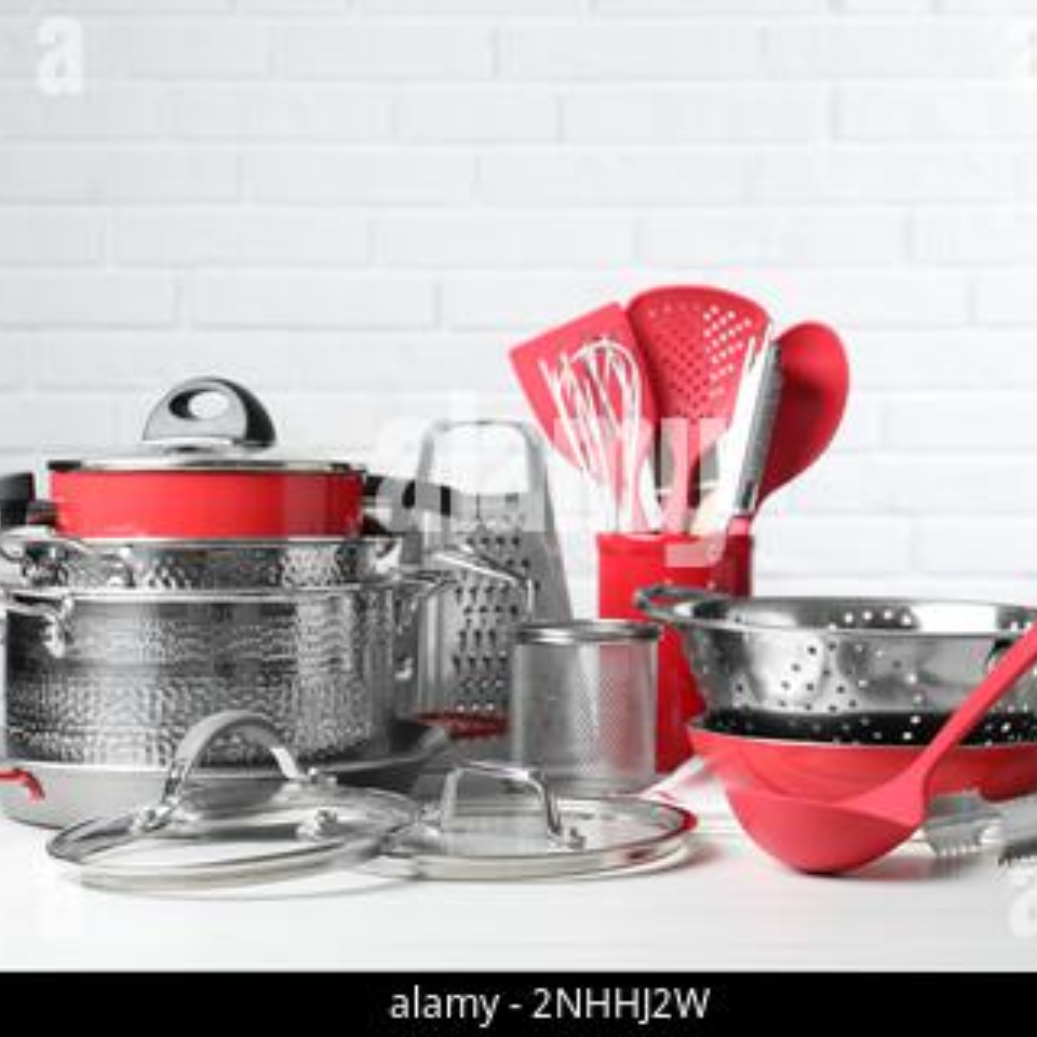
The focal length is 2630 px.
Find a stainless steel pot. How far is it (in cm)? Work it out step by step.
Position in the image: (199, 665)
Edges: (4, 678), (413, 659)
Apparent size = sqrt((413 - 4)^2 + (678 - 659)^2) = 409 px
Actual size ≈ 24.7 cm
Depth = focal length * actual size / apparent size = 2630 * 24.7 / 409 = 158.8 cm
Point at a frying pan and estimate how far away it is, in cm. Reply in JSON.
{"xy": [896, 756], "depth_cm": 152.4}
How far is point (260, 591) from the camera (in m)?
1.580
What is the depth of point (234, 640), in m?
1.583
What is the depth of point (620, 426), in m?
1.945
